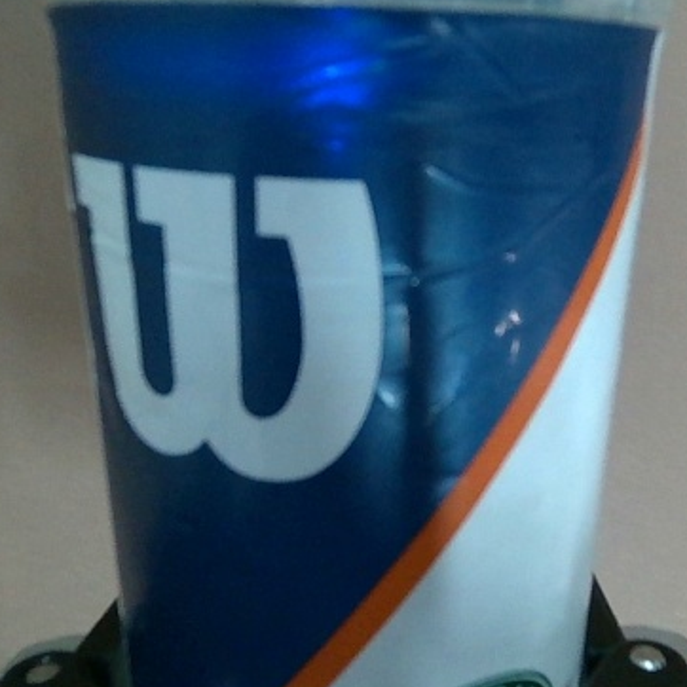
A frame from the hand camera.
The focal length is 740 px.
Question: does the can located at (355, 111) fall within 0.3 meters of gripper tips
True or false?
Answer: True

